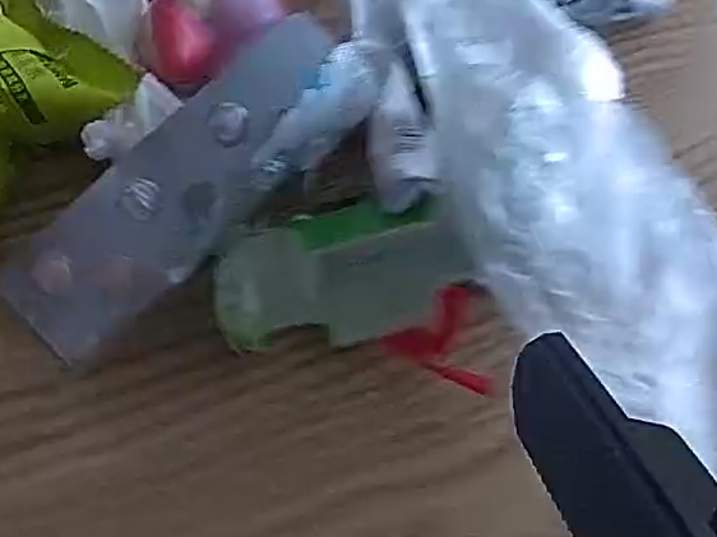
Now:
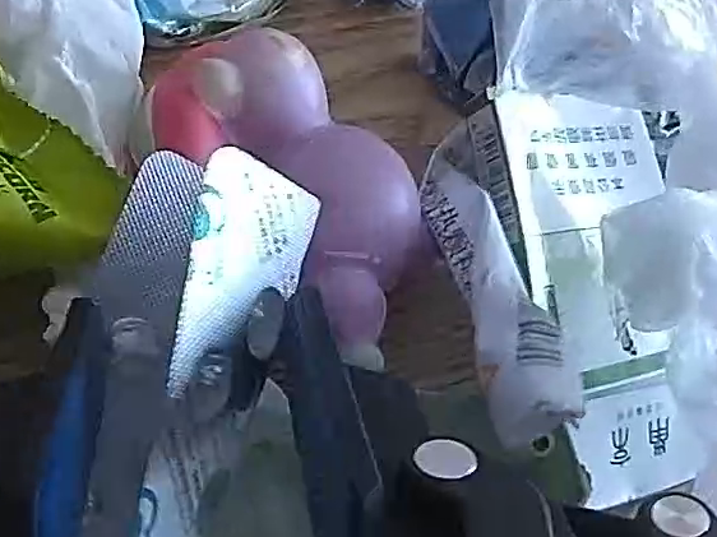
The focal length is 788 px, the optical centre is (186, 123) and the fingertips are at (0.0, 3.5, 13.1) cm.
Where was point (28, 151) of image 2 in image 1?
[62, 53]
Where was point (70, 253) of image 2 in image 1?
[96, 109]
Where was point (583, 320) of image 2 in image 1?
[449, 126]
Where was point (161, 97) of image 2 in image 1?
[156, 10]
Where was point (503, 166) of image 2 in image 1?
[404, 34]
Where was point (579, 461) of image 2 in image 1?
[452, 223]
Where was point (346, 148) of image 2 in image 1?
[287, 28]
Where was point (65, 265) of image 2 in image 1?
[93, 116]
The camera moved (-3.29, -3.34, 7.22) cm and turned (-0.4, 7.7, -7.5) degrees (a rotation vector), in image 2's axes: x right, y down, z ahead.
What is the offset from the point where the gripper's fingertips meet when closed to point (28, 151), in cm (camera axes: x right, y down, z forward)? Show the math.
Same point in image 1: (62, 53)
Lens distortion: small
Without the rotation = (62, 53) rotated by (0.4, -7.7, 7.5) degrees = (-38, 22)
Shift in y = 22 - 151 = -129 px
Pixels from centre = 22 - 123 = -101 px
Depth = (focal length * move down - pixels from centre * move ahead) / shift = (788 * (-3.34) - (-101) * 7.22) / (-129) = (-2631.92 - (-729.22)) / (-129) = -1902.7 / (-129) = 14.7 cm
Right of the camera = (x - centre x) * depth / focal length = (28 - 186) * 14.7 / 788 = -2.9 cm
Down from the camera = (y - centre y) * depth / focal length = (151 - 123) * 14.7 / 788 = 0.5 cm
From the fingertips = (right, down, depth) - fingertips = (-2.9, 0.5, 14.7) - (0.0, 3.5, 13.1) = (-2.9, -3.0, 1.6) cm
Would the fingertips close on that exact spot? no
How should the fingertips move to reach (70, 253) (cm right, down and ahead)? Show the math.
Same point in image 1: (96, 109)
Lens distortion: small
Without the rotation = (96, 109) rotated by (0.4, -7.7, 7.5) degrees = (-10, 84)
Shift in y = 84 - 253 = -169 px
Pixels from centre = 84 - 123 = -39 px
Depth = (focal length * move down - pixels from centre * move ahead) / shift = (788 * (-3.34) - (-39) * 7.22) / (-169) = (-2631.92 - (-281.58)) / (-169) = -2350.34 / (-169) = 13.9 cm
Right of the camera = (x - centre x) * depth / focal length = (70 - 186) * 13.9 / 788 = -2.0 cm
Down from the camera = (y - centre y) * depth / focal length = (253 - 123) * 13.9 / 788 = 2.3 cm
From the fingertips = (right, down, depth) - fingertips = (-2.0, 2.3, 13.9) - (0.0, 3.5, 13.1) = (-2.0, -1.2, 0.8) cm
Would the fingertips close on that exact spot? maybe
